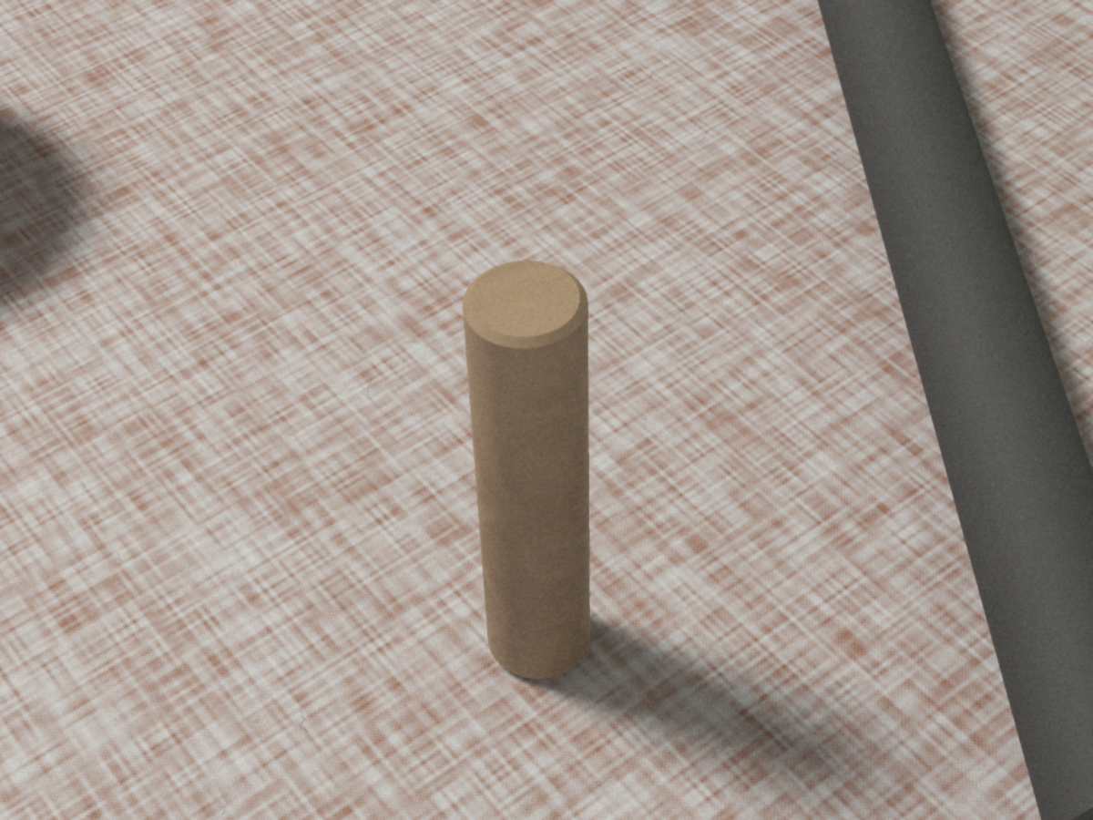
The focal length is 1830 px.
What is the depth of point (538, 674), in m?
0.320
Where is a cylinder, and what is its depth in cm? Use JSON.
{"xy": [531, 462], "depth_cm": 27.8}
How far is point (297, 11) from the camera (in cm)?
45.8
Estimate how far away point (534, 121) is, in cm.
42.7
